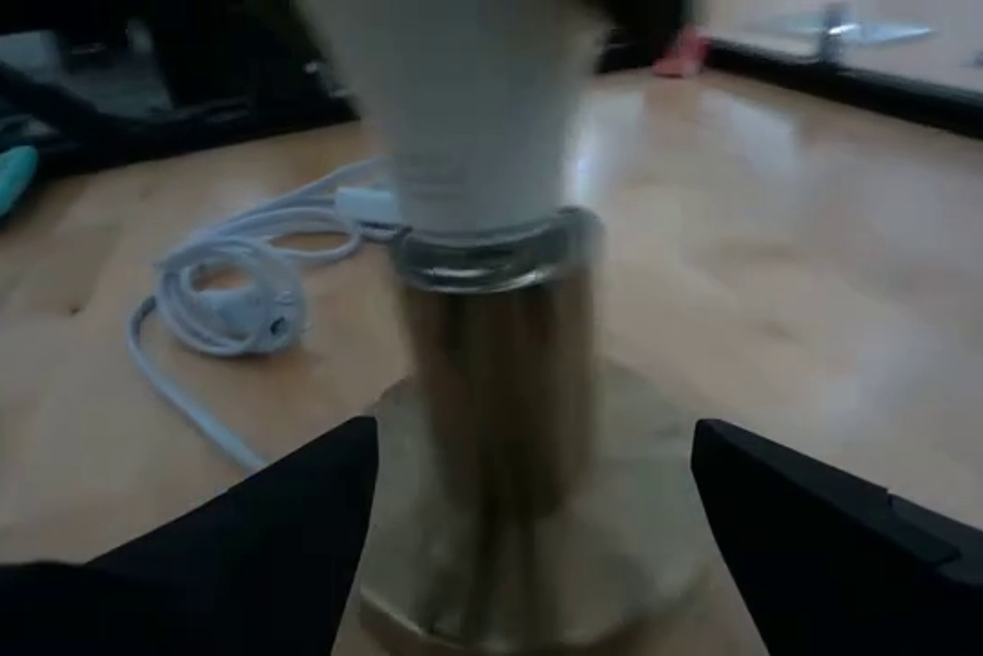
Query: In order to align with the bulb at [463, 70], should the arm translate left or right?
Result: Left
